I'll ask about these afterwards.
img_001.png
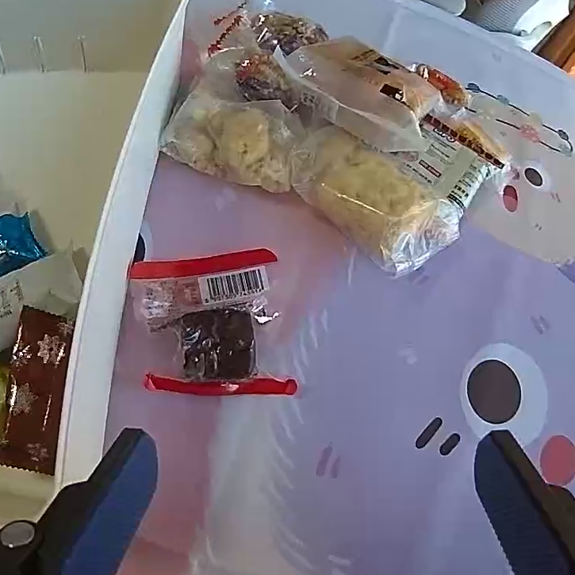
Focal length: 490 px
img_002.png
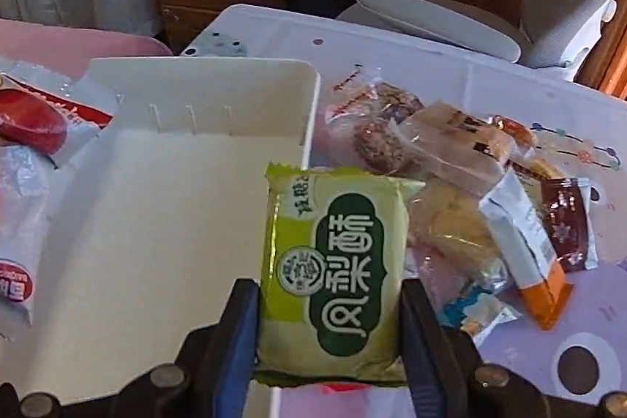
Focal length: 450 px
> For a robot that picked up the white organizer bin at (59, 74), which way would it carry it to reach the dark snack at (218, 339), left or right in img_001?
right
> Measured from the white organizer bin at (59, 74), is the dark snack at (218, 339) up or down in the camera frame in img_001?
down
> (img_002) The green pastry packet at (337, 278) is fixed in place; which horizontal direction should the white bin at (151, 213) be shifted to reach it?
right
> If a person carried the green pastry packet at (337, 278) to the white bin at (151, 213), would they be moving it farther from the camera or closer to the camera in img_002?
farther
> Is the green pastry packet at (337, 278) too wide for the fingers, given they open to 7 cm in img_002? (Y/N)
N
